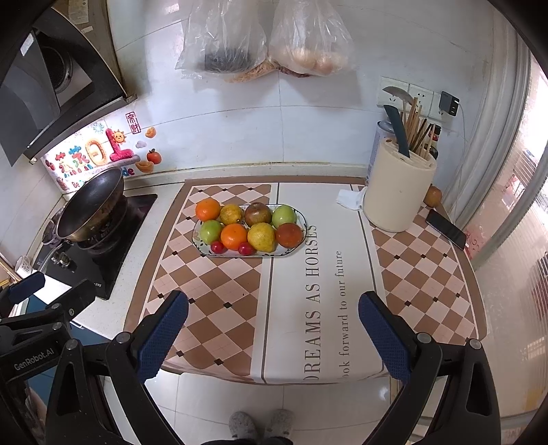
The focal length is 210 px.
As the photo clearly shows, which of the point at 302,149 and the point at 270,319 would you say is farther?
the point at 302,149

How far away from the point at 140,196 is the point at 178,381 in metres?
1.017

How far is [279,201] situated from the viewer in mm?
595

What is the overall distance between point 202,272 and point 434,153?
0.710m

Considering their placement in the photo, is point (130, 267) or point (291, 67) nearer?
point (291, 67)

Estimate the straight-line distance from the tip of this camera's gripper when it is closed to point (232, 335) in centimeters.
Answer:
30.1

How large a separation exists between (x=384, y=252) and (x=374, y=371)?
0.278 meters

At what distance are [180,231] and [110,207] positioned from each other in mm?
224

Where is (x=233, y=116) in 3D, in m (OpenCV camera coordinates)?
(-0.110, -0.325, 0.524)

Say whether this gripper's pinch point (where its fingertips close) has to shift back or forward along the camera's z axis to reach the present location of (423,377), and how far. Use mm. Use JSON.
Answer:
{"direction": "back", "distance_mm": 84}

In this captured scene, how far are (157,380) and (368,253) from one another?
1.319m

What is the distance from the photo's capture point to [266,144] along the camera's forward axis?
1.952 ft

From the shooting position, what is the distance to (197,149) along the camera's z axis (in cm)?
61.0

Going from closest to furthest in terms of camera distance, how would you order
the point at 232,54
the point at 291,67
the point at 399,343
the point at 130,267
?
the point at 399,343
the point at 232,54
the point at 291,67
the point at 130,267

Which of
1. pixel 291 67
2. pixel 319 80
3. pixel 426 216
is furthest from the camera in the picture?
pixel 426 216

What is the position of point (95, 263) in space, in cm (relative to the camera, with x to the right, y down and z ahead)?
(-56.1, 9.7, 48.8)

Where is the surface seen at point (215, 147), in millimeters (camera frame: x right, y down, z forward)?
(-177, -266, 606)

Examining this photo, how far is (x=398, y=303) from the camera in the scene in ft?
1.236

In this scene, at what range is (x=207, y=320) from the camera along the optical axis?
0.391 metres

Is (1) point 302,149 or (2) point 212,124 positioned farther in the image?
(1) point 302,149

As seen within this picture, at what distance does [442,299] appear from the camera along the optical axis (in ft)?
1.185

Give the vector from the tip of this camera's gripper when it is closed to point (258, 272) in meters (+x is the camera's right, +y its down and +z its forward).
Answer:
(-0.031, 0.051, 0.326)

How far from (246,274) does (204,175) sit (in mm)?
401

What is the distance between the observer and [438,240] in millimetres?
464

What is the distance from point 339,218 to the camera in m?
0.539

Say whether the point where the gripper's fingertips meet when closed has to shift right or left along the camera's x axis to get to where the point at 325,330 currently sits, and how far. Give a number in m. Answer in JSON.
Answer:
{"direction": "right", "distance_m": 0.100}

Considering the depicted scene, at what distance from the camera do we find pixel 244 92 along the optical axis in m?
0.466
